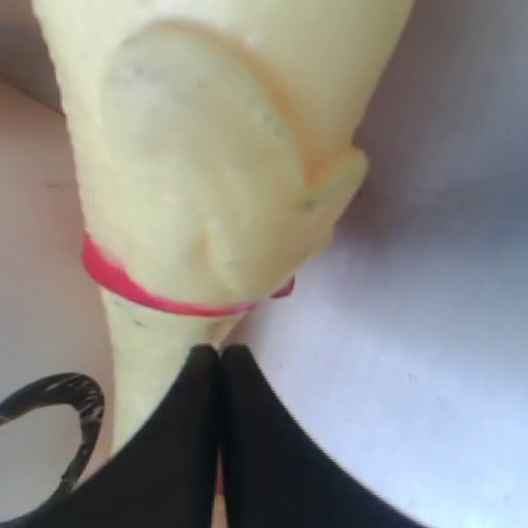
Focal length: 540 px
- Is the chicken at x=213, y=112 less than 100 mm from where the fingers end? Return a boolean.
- True
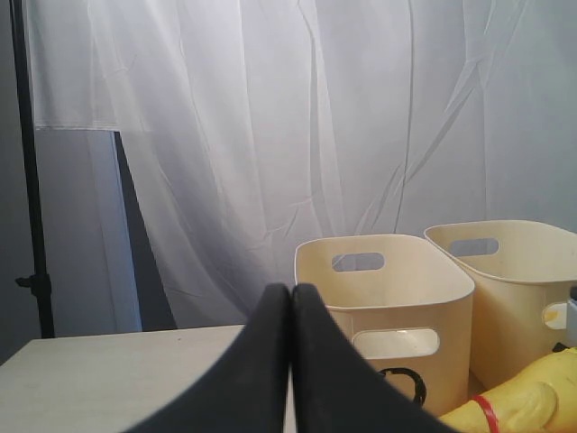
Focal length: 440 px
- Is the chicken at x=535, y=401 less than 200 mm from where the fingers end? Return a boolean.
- False
